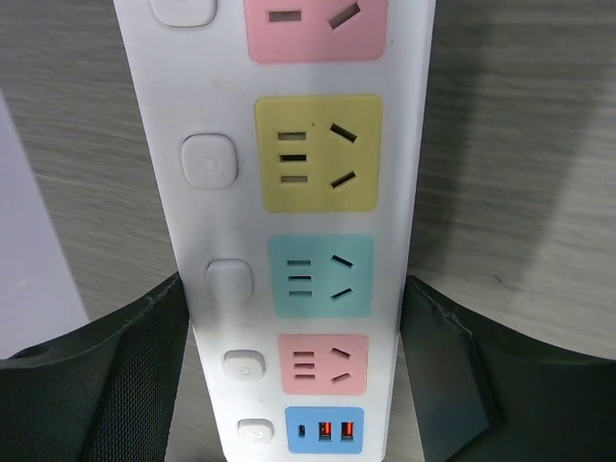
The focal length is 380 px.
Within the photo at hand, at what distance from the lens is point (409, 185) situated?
4.36 inches

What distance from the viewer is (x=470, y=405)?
0.285 ft

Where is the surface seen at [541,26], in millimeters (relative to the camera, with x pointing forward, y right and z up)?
(102, 64, 57)

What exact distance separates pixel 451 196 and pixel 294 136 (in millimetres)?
64

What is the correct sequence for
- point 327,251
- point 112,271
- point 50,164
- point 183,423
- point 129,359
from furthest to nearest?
point 183,423 → point 112,271 → point 50,164 → point 327,251 → point 129,359

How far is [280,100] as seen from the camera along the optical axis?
0.101 m

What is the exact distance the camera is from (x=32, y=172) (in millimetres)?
228

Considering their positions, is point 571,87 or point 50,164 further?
point 50,164

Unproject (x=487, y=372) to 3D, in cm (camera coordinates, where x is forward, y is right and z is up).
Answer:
(7.9, 3.8, -2.9)

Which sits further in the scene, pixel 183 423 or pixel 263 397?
pixel 183 423

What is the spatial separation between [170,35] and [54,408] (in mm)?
86

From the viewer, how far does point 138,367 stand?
0.095 metres

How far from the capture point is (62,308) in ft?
0.969

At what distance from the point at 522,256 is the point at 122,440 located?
5.30 inches

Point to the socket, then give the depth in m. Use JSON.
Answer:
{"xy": [236, 78], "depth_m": 0.099}

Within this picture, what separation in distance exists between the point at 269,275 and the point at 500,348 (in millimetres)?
73

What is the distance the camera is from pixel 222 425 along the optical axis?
15.9cm

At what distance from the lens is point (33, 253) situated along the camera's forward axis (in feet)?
0.894
